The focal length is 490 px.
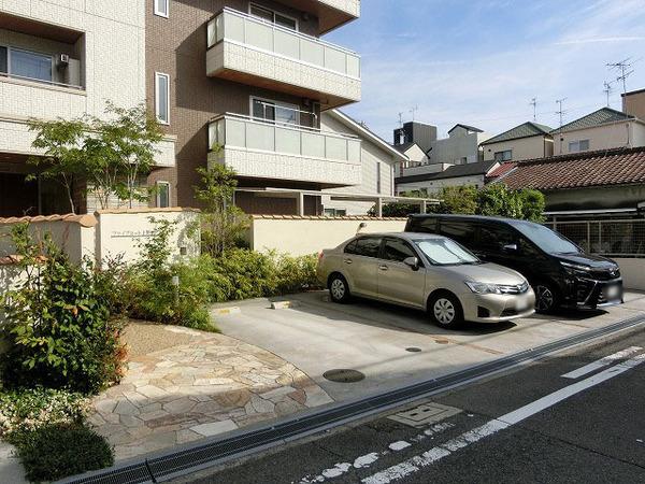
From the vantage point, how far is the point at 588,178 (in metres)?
17.2

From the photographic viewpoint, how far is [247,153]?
13.9 metres

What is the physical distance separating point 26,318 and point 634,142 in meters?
33.0

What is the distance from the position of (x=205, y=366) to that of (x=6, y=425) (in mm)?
2213

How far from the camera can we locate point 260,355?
6.63 metres

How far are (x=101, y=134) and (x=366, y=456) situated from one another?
8.90 metres

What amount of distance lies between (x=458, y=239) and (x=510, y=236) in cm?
117

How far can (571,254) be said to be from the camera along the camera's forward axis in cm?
1046

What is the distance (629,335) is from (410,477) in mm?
6656

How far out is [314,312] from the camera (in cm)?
955

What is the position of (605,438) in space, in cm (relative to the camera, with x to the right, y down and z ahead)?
(241, 167, 418)

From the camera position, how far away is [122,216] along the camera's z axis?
8375mm

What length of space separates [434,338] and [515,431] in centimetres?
352

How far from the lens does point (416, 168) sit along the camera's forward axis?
129 feet

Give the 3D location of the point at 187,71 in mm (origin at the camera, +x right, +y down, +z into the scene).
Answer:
(-3969, -5012, 14461)

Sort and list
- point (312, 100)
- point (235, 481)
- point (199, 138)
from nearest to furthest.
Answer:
point (235, 481) → point (199, 138) → point (312, 100)

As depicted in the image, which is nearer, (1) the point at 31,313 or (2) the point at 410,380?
(1) the point at 31,313

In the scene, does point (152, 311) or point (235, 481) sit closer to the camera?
point (235, 481)

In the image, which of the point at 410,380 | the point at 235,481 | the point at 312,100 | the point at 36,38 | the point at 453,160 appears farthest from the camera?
the point at 453,160

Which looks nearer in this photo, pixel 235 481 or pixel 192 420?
pixel 235 481

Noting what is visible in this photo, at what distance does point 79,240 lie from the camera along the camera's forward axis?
23.7 feet

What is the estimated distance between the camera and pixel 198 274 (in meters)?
8.51

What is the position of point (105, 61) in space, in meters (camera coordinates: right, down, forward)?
(-5.33, -4.43, 12.10)
